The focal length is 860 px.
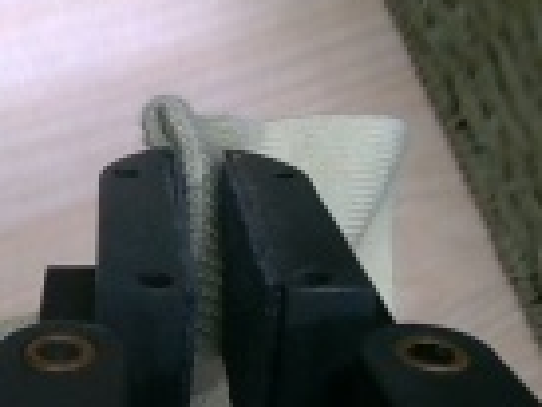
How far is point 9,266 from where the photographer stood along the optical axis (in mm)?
222

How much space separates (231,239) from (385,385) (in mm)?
40

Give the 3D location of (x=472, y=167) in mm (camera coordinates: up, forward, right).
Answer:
(10, 246, 54)

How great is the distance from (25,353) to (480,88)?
176 mm

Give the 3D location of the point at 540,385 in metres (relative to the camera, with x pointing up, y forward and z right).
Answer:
(-0.050, 0.249, 0.073)

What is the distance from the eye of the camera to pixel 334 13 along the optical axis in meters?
0.252

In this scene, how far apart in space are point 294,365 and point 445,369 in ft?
0.050

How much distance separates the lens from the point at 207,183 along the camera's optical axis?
129 mm

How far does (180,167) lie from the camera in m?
0.127

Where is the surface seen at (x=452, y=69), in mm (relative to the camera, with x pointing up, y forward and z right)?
(35, 237, 47)

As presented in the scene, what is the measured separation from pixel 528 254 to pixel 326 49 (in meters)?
0.078

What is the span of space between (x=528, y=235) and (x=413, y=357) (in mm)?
163

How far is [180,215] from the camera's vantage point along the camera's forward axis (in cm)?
10.3

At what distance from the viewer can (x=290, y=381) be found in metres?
0.086

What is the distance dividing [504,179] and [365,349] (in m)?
0.165

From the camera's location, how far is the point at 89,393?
7.0 cm

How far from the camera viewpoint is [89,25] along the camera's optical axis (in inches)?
9.30

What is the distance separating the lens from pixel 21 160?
227 mm
